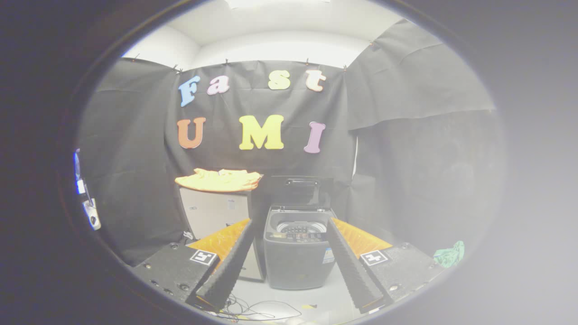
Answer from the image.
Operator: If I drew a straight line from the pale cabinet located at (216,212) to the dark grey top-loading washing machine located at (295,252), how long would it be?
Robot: 42 cm
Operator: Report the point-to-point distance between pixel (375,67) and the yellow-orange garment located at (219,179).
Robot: 121 cm
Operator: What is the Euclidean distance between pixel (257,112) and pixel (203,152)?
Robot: 59 cm
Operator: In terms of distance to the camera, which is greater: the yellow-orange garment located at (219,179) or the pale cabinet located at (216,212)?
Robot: The yellow-orange garment
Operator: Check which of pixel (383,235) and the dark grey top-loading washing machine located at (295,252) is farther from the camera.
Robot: Pixel (383,235)
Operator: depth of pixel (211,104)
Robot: 101 cm
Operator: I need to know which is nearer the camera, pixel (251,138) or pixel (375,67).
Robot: Pixel (375,67)
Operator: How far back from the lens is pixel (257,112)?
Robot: 108 cm
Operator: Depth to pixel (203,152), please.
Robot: 106 cm
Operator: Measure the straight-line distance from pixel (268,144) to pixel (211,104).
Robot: 67 cm
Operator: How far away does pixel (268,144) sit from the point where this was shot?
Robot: 113 cm
